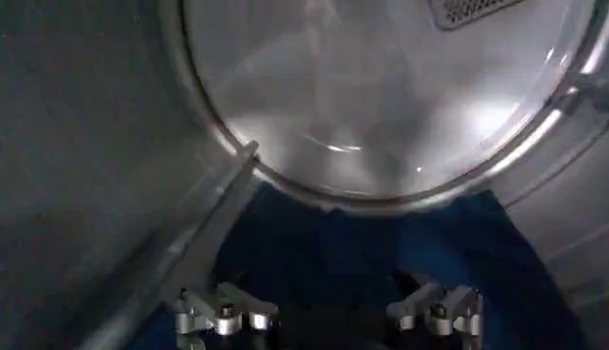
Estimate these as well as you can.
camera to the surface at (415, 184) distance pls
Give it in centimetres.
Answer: That's 50.3 centimetres.
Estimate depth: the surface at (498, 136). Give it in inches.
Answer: Looks like 18.2 inches.
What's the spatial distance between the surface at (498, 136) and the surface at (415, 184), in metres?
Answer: My estimate is 0.136 metres.
